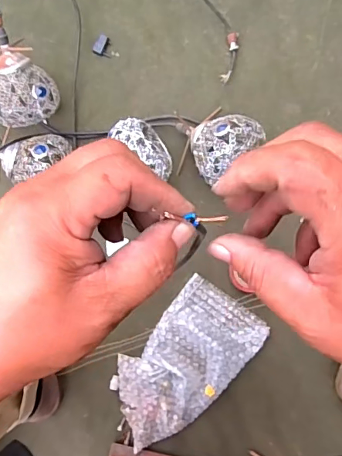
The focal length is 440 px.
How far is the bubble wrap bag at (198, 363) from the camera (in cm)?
68.2
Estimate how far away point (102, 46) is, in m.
0.69
